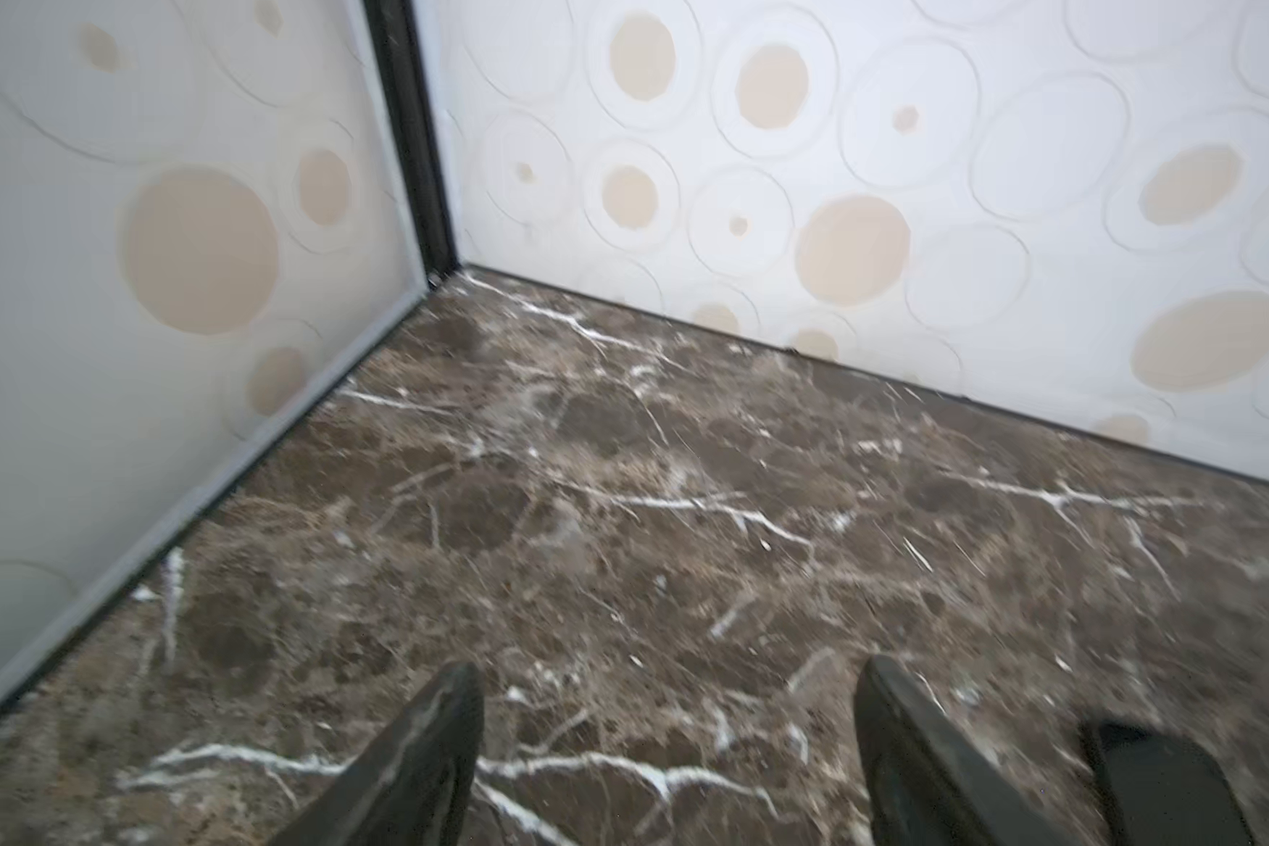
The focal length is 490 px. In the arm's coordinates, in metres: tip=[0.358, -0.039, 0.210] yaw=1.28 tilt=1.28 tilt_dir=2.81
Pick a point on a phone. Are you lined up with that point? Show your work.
Phone: pixel (1166, 793)
Going straight down, the gripper lands: below the image
Gap right in the image ≈ 0.324 m
Gap up in the image ≈ 0.026 m
Image right, in the arm's axes = (cos(yaw), sin(yaw)) = (cos(1.28), sin(1.28)) = (0.287, 0.958)
Image up, in the arm's axes = (-sin(yaw), cos(yaw)) = (-0.958, 0.287)
Move = gap right × image right + gap up × image up = 0.324 × (0.287, 0.958) + 0.026 × (-0.958, 0.287) = (0.068, 0.318) m
Target = tip + move = (0.358, -0.039) + (0.068, 0.318) = (0.426, 0.279) m
Length of the move = √(0.068² + 0.318²) = 0.325 m
Lined up (within 0.02 m)? 0.325 ≥ 0.02, so no
